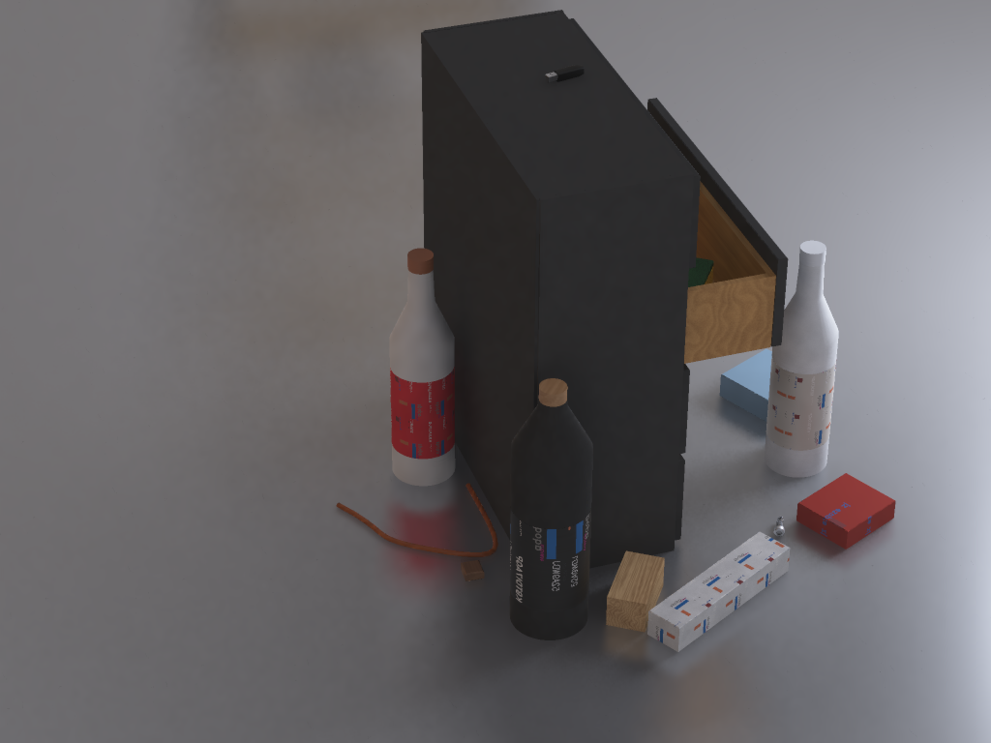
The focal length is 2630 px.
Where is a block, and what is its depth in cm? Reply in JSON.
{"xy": [635, 591], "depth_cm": 291.4}
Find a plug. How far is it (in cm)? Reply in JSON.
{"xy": [565, 74], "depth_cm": 292.5}
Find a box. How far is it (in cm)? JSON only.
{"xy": [718, 591], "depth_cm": 292.2}
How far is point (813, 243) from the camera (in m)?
3.027
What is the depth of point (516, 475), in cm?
280.6
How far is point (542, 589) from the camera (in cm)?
286.6
